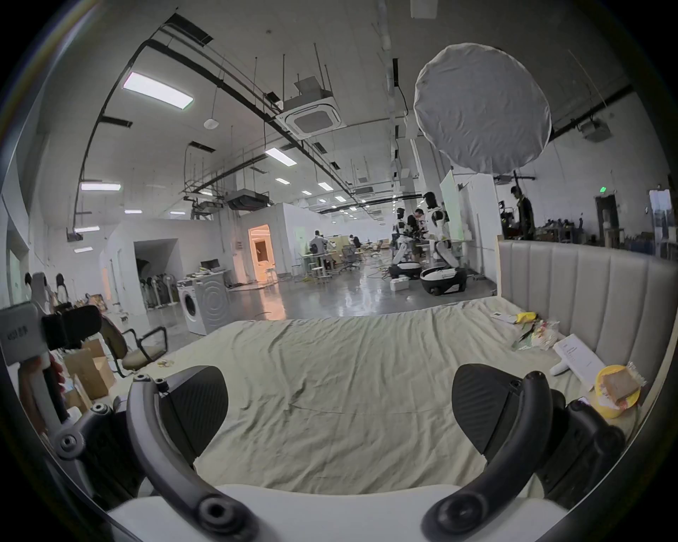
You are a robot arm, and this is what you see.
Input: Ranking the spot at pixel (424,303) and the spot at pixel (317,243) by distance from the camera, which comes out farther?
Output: spot at pixel (317,243)
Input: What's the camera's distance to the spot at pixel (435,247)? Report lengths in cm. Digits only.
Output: 278
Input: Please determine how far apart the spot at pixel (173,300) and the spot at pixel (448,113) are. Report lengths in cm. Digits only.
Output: 826
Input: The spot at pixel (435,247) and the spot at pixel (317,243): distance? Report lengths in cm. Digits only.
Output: 443
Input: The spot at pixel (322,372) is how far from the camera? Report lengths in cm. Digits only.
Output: 68
